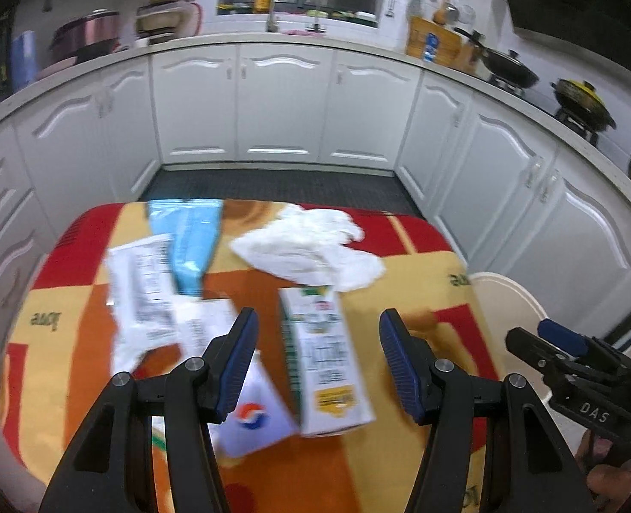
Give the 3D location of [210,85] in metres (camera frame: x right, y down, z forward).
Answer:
(-0.511, -0.822, 1.002)

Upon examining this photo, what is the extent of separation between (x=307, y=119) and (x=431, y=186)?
2.298 feet

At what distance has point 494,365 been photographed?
0.217 m

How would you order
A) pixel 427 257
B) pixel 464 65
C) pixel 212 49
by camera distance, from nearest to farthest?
1. pixel 427 257
2. pixel 212 49
3. pixel 464 65

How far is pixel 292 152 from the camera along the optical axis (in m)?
1.348

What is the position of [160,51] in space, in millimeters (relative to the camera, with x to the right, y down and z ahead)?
(-745, -966, 799)

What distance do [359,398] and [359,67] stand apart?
4.387ft

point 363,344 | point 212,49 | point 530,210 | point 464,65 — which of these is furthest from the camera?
point 464,65

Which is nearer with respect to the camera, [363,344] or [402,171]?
[363,344]

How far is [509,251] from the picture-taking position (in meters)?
0.676

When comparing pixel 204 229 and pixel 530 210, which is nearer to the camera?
pixel 204 229

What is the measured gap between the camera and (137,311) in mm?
174

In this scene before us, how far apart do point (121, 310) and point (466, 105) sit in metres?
1.161

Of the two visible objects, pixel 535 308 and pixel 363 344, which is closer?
pixel 363 344

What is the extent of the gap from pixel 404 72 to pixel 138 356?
4.780 feet

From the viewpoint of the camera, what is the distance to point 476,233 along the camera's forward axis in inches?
32.95

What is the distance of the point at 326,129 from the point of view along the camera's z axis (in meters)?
1.272

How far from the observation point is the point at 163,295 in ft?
0.657

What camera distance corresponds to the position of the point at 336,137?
1.313m

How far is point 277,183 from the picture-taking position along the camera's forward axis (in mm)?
1327

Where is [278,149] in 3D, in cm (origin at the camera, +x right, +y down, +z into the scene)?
(-20.2, -57.5, 133.3)

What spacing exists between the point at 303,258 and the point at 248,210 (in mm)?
113

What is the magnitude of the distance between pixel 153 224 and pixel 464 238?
1.007 metres
